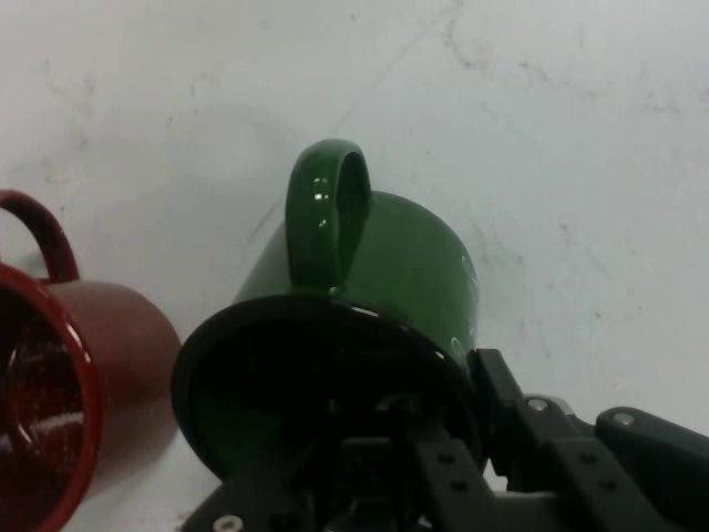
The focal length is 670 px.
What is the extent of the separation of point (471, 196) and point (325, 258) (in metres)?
0.16

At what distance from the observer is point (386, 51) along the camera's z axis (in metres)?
0.29

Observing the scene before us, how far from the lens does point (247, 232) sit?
0.974ft

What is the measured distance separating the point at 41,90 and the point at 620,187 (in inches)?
10.25

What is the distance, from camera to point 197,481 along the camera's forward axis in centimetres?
29.0

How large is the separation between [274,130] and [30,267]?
0.13 meters

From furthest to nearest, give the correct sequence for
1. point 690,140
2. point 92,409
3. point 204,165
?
point 204,165 > point 690,140 > point 92,409

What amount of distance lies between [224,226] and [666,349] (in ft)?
0.63

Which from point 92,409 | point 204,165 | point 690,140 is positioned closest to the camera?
point 92,409

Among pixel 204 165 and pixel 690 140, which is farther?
pixel 204 165

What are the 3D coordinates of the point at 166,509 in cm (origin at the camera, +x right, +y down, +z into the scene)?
(-8.1, 10.5, 29.1)

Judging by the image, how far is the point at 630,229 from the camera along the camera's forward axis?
27.6 centimetres

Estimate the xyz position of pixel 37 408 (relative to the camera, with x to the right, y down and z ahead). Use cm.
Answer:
(-14.3, 6.4, 30.4)

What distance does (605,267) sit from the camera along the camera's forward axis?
27.7 cm

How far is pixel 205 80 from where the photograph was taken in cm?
30.2

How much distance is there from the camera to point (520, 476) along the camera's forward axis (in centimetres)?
13.5

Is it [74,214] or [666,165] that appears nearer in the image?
[666,165]

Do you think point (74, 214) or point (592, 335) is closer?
point (592, 335)

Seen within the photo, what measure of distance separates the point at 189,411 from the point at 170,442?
0.450ft

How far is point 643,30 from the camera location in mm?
278

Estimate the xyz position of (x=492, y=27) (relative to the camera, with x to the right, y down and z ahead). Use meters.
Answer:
(0.058, -0.101, 0.286)

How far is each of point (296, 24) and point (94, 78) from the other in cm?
9.6

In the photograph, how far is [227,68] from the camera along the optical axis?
30.1cm
